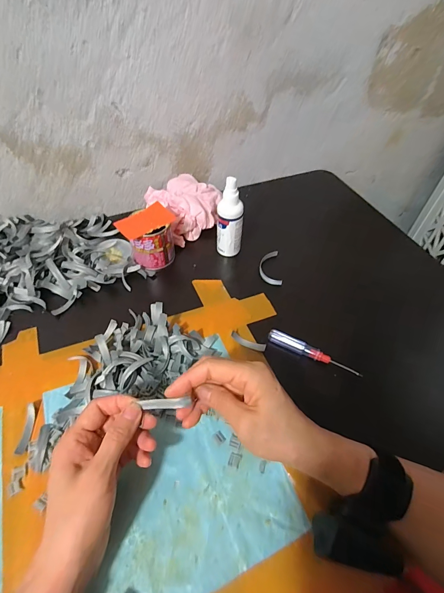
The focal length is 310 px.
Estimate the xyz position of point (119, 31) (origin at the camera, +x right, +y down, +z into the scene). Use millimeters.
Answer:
(-132, -339, 395)

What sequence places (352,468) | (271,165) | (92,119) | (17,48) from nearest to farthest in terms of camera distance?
(352,468), (17,48), (92,119), (271,165)

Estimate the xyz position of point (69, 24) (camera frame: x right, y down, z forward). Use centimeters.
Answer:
(-18.5, -33.0, 37.4)

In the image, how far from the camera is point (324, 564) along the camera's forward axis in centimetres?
26.7

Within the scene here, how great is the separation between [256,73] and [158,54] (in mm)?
163

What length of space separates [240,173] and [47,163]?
0.343 metres

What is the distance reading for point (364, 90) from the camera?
589 mm

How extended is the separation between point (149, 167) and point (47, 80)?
0.180m

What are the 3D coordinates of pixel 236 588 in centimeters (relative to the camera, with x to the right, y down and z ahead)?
(1.2, 24.7, 26.1)

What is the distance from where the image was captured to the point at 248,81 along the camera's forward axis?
503mm

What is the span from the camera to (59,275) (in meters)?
0.455

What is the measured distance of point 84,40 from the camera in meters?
0.390

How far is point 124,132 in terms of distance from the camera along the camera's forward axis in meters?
0.484

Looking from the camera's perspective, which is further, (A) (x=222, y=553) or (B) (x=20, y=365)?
(B) (x=20, y=365)

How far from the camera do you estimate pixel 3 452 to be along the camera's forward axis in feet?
1.050

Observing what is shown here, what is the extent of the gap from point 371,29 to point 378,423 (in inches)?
27.97

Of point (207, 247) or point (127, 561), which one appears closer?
point (127, 561)

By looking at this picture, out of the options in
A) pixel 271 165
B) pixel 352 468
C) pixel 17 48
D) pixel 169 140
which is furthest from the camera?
pixel 271 165

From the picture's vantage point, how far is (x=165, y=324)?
0.398 meters

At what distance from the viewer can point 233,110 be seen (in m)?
0.525

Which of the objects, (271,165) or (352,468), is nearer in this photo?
(352,468)

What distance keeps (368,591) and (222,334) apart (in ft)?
0.910

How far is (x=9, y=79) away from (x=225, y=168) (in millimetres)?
347
